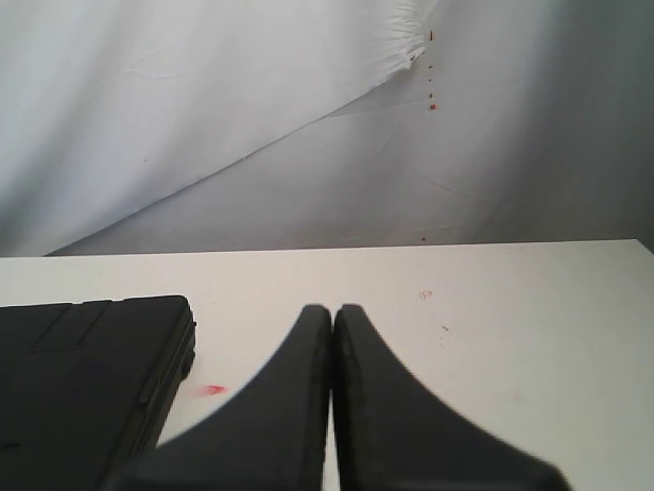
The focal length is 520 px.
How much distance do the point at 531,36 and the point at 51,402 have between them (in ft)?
2.566

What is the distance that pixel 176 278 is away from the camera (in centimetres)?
66.2

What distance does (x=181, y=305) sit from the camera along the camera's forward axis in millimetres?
493

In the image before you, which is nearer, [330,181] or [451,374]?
[451,374]

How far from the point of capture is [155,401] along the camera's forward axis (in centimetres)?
40.0

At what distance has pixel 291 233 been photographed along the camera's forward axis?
3.139 feet

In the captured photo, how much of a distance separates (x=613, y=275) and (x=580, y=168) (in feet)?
1.131

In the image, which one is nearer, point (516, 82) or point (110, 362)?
point (110, 362)

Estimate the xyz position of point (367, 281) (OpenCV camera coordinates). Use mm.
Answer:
(48, 42, 621)

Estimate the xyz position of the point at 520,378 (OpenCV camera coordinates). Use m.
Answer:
(0.163, 0.112, 0.450)

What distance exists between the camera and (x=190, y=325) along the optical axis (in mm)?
497

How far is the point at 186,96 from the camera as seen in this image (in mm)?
849

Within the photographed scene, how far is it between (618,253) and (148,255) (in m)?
0.608

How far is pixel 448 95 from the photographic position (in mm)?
837

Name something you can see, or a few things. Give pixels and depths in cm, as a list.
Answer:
- case [76, 384]: 39.2 cm

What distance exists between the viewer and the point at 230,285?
2.092ft

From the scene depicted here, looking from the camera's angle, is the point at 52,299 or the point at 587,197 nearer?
the point at 52,299

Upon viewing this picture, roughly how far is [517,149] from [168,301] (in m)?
0.634
